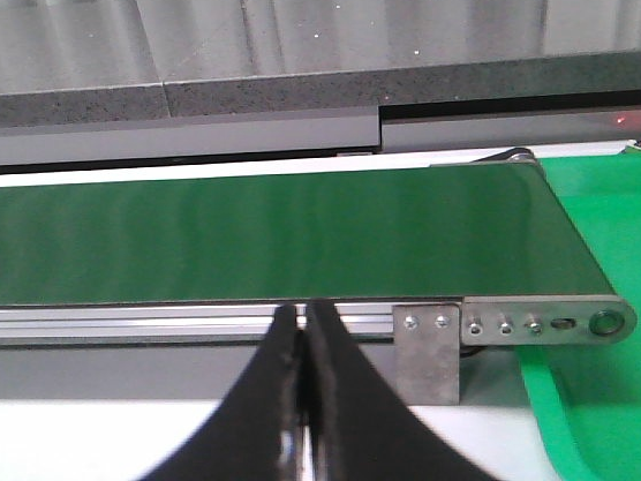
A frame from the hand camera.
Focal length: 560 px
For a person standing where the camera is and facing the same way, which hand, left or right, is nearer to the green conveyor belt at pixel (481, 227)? right
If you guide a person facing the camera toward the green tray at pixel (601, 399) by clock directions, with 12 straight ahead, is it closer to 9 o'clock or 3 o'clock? 9 o'clock
